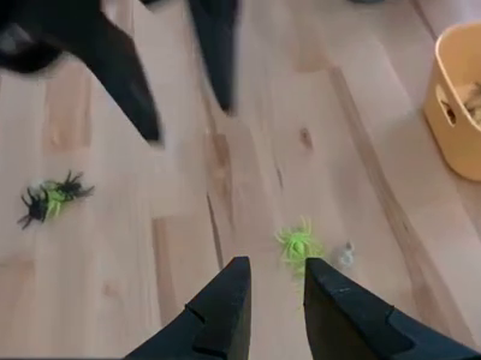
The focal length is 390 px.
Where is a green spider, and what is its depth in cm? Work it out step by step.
Position in the image: (302, 246)
Edge pixels: (282, 257), (315, 240)
Size in the image = √((315 - 282)² + (257 - 240)²) = 37 px
Actual size ≈ 2.6 cm
Distance = focal length · actual size / size in the image = 390 · 2.6 / 37 = 27.4 cm
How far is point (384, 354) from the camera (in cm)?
6.1
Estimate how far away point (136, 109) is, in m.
0.17
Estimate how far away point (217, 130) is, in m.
0.32
